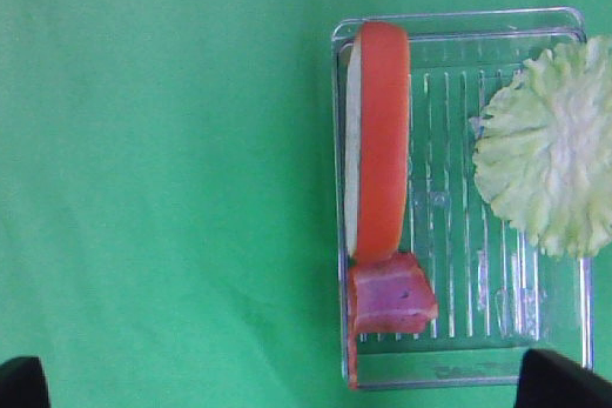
<question>Which way should I slide the crop box to centre the green cloth at (121, 199), left or right?
[A] left [B] right</question>
<answer>[A]</answer>
<question>Suppose the robot wants the lettuce dead centre in its view. Should it rotate the camera right or left?
[A] left [B] right</question>
<answer>[B]</answer>
